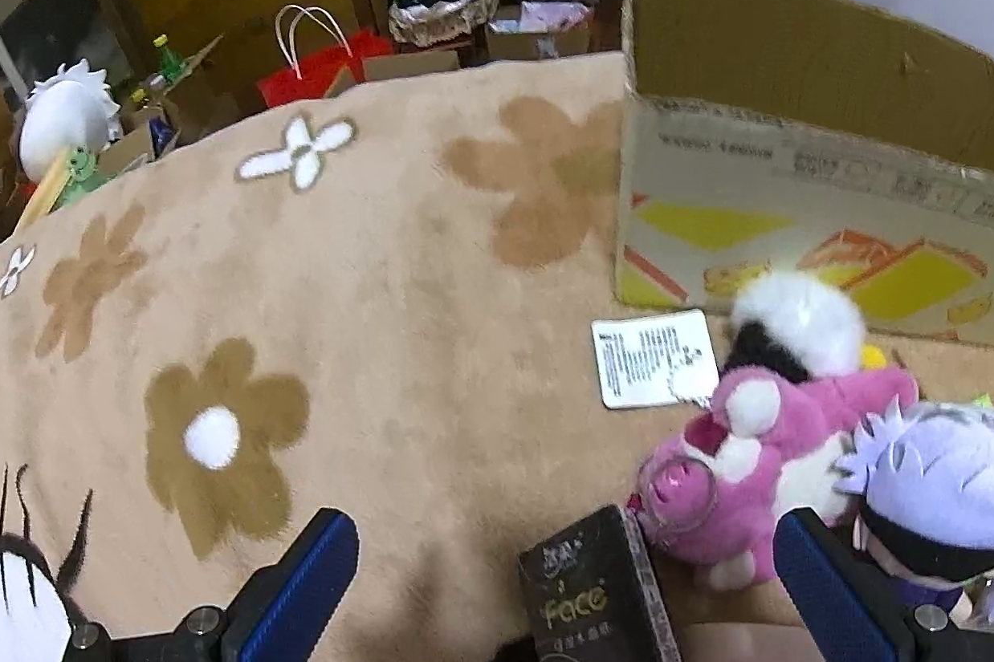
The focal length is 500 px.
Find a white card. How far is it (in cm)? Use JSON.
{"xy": [651, 363], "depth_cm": 20.9}
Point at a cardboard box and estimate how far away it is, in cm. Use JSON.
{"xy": [834, 138], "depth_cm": 12.0}
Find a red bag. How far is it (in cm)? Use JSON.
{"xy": [303, 80], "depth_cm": 60.3}
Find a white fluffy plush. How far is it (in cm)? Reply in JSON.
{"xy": [812, 319], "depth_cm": 16.8}
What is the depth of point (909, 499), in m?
0.123
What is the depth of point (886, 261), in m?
0.165
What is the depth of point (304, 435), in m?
0.199
